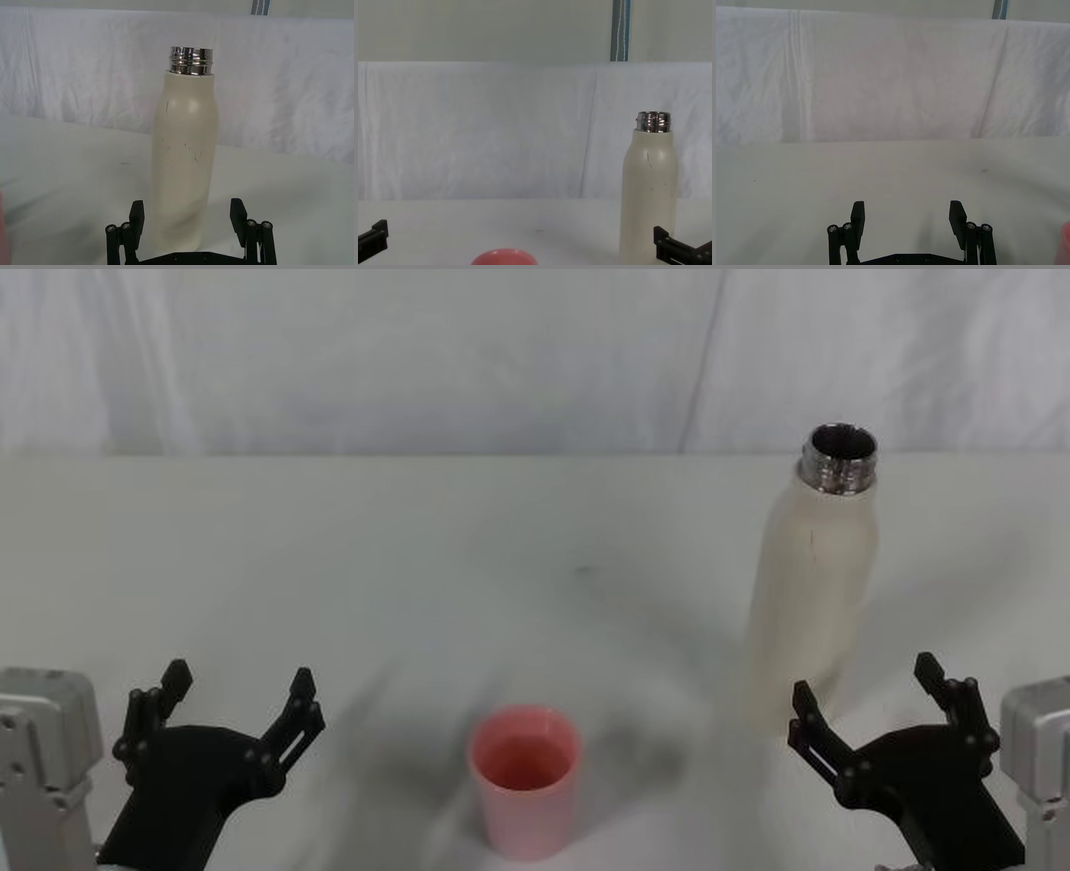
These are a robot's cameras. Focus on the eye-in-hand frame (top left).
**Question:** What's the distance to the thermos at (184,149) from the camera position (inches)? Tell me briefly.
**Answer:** Looking through the camera, the thermos at (184,149) is about 7.5 in away.

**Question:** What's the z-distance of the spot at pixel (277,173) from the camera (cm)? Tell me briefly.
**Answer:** In camera coordinates, the spot at pixel (277,173) has a depth of 44.1 cm.

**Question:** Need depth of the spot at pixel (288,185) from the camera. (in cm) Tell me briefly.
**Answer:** The spot at pixel (288,185) sits 40.0 cm from the camera.

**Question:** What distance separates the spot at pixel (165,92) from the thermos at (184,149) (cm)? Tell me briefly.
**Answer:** Going straight from the spot at pixel (165,92) to the thermos at (184,149) covers 5.3 cm.

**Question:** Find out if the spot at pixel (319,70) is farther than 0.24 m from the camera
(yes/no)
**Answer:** Yes.

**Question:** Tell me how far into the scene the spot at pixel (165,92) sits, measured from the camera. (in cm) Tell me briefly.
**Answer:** The spot at pixel (165,92) sits 19.1 cm from the camera.

